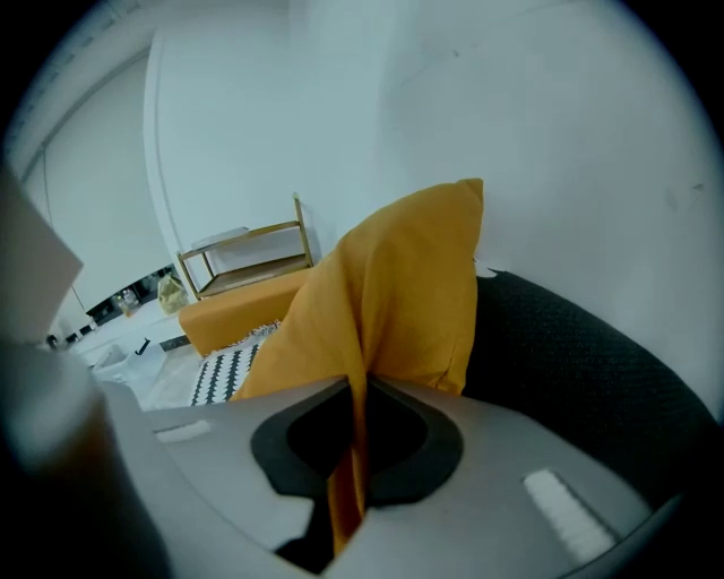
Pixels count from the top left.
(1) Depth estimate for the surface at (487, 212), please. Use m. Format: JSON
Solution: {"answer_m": 0.17}
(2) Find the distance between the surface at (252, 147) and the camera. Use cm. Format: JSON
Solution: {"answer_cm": 72}
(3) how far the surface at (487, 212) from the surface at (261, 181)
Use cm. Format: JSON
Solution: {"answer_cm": 112}
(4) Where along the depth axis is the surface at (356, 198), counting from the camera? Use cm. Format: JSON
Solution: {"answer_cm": 50}
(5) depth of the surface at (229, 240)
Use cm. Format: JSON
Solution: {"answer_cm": 66}
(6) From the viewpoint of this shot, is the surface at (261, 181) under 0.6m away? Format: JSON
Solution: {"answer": false}
